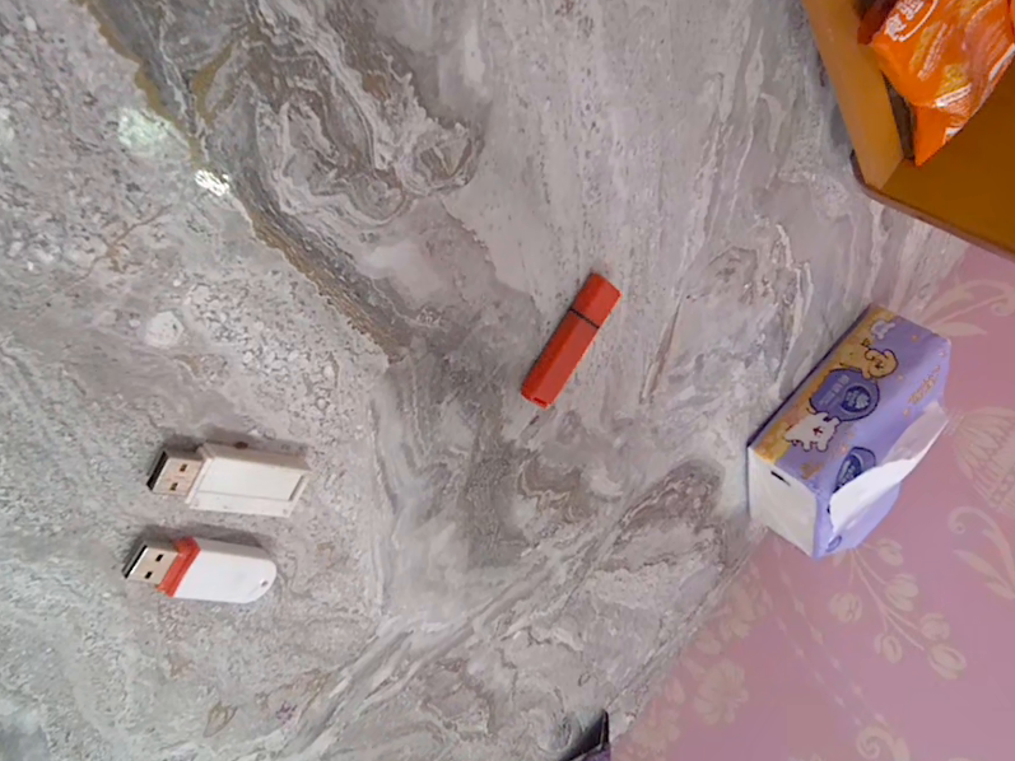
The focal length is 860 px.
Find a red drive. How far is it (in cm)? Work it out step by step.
Pixel: (592, 303)
Opposite edges: (532, 402), (608, 282)
Size in pixels = √((608 - 532)² + (402 - 282)²) = 142 px
True size ≈ 5.5 cm
Depth = focal length × true size / size in pixels = 860 × 5.5 / 142 = 33.3 cm
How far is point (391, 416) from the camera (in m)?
0.31
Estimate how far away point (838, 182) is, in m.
0.46
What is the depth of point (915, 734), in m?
0.64
